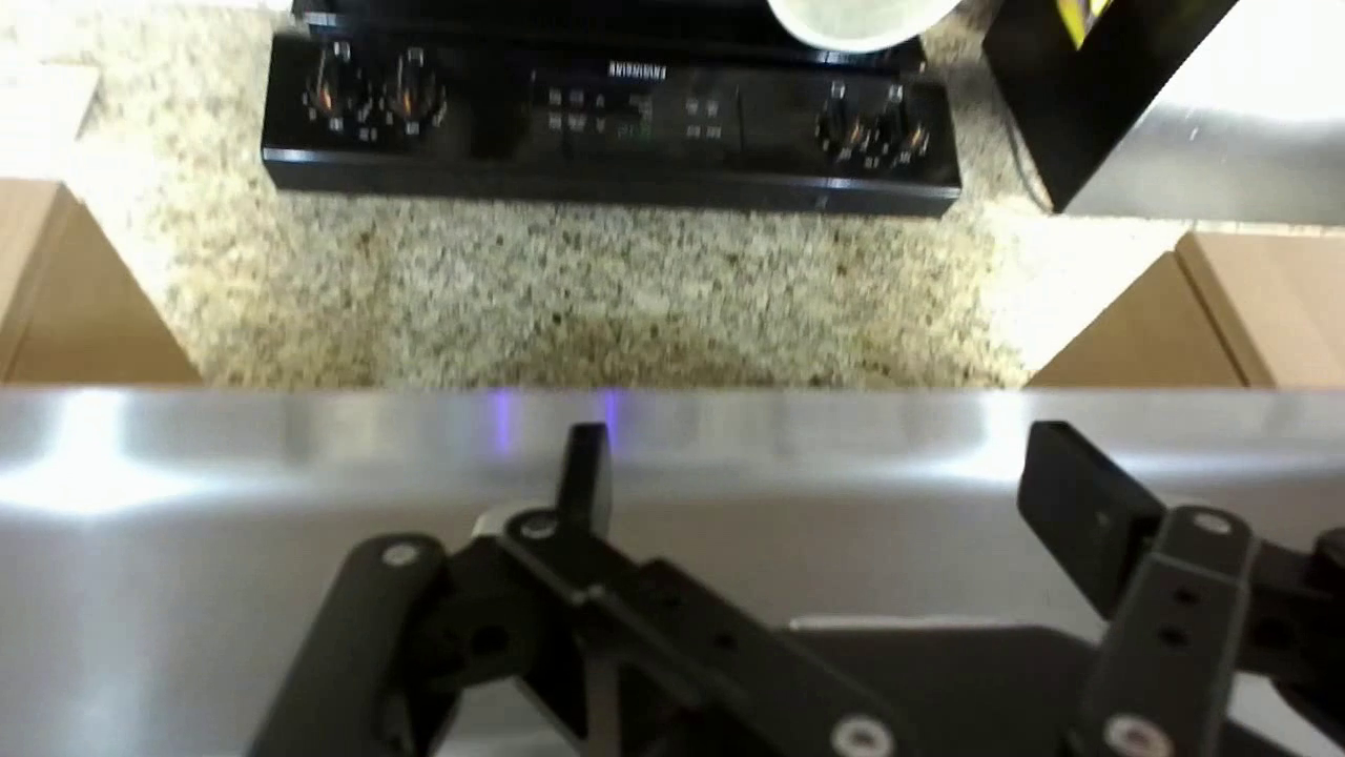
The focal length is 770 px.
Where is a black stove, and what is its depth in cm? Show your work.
Location: (585, 101)
Opposite edges: (268, 84), (949, 112)
Apparent size = √((949 − 268)² + (112 − 84)²) = 682 px
Real size ≈ 77.6 cm
Distance from the camera = focal length × real size ÷ apparent size = 770 × 77.6 ÷ 682 = 87.6 cm
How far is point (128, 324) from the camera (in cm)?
56.7
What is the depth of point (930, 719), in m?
0.082
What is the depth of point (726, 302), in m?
0.893
